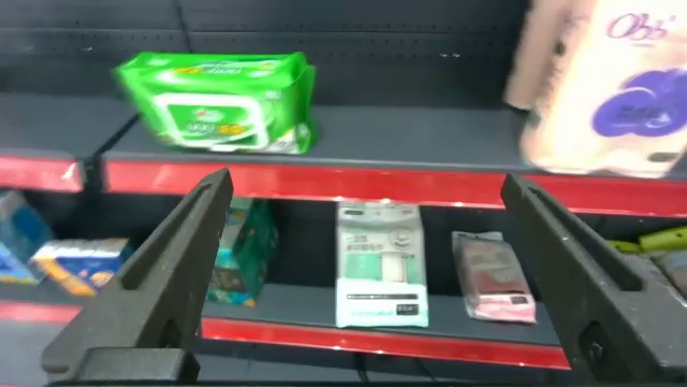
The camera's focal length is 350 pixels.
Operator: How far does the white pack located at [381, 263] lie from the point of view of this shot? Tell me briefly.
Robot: Approximately 66.0 centimeters.
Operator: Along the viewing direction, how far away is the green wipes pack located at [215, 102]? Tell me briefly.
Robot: Close to 35.5 centimeters.
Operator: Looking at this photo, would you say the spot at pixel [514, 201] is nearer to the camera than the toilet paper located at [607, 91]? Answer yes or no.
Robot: Yes.
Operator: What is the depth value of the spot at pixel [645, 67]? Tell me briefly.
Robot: 30.1 centimeters, roughly.
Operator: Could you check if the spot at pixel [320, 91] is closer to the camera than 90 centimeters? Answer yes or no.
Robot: Yes.
